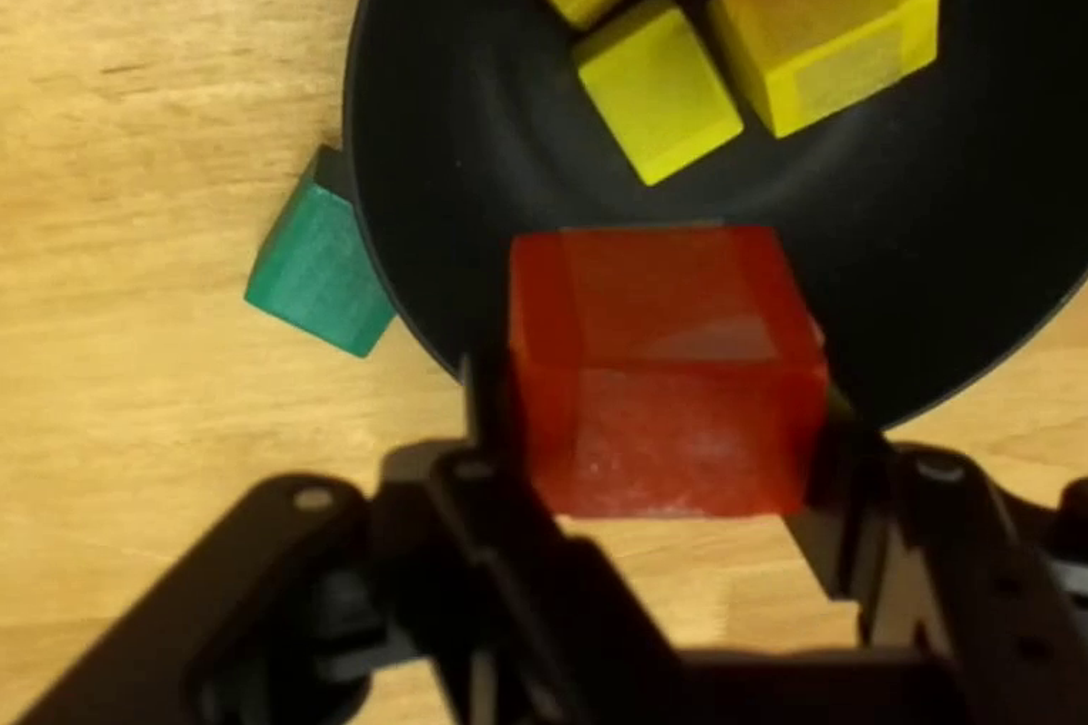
<question>To pick up the red block seen at (677, 372), how wide is it across in centimetres? Answer in a sentence.</question>
<answer>A grasp on the red block seen at (677, 372) requires a jaw opening of about 4.2 centimetres.</answer>
<question>Can you tell me whether the red block seen at (677, 372) or the green block seen at (323, 258) is closer to the camera? Answer in a sentence.</question>
<answer>Between the red block seen at (677, 372) and the green block seen at (323, 258), the one closer to the camera is the red block.</answer>
<question>The red block seen at (677, 372) is how far from the bowl seen at (1048, 157) in centimetres? Answer in a sentence.</question>
<answer>The red block seen at (677, 372) lies at a distance from the bowl of about 15.2 centimetres.</answer>
<question>Could you estimate how far the bowl is from the camera in centimetres? Answer in a sentence.</question>
<answer>In camera coordinates, the bowl has a depth of 24.0 centimetres.</answer>
